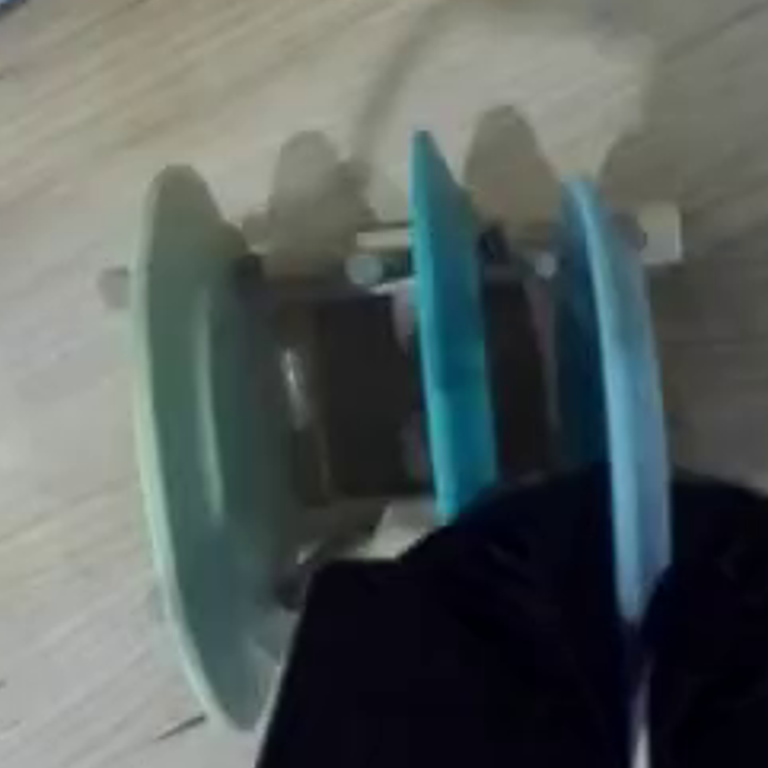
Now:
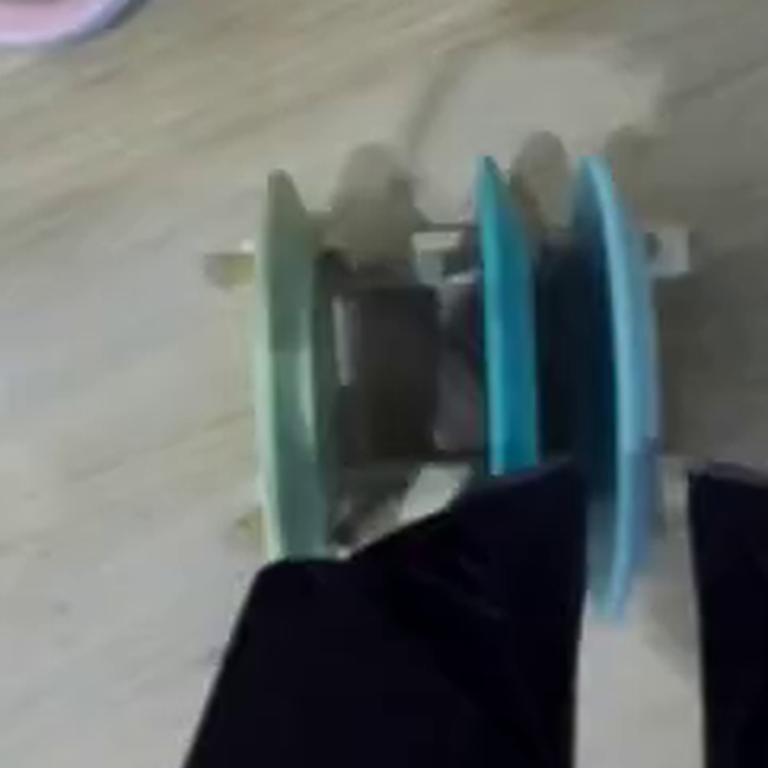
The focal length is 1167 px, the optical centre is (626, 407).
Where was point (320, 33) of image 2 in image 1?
[242, 9]
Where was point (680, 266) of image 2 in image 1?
[674, 252]
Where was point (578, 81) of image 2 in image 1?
[543, 46]
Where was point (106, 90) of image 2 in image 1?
[3, 91]
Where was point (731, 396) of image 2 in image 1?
[741, 400]
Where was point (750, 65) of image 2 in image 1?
[742, 15]
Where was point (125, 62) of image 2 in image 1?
[22, 57]
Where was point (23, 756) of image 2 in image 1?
out of view
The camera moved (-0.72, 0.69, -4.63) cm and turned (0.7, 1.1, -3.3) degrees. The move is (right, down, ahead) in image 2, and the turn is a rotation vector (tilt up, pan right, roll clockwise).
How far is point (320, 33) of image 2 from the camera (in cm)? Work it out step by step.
In image 1: (242, 9)
Lens distortion: small
With the camera's turn undone = (242, 9) rotated by (-0.7, -1.1, 3.3) degrees = (242, 0)
Shift in x = 242 − 320 = -78 px
Pixels from centre = 242 − 626 = -384 px
Depth = (focal length × move right − pixels from centre × move ahead) ÷ shift = (1167 × (-0.72) − (-384) × (-4.63)) ÷ (-78) = (-840.24 − 1777.92) ÷ (-78) = -2618.16 ÷ (-78) = 33.6 cm
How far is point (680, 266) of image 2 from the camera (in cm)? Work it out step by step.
In image 1: (674, 252)
Lens distortion: small
With the camera's turn undone = (674, 252) rotated by (-0.7, -1.1, 3.3) degrees = (660, 269)
Shift in x = 660 − 680 = -20 px
Pixels from centre = 660 − 626 = 34 px
Depth = (focal length × move right − pixels from centre × move ahead) ÷ shift = (1167 × (-0.72) − 34 × (-4.63)) ÷ (-20) = (-840.24 − (-157.42)) ÷ (-20) = -682.82 ÷ (-20) = 34.1 cm
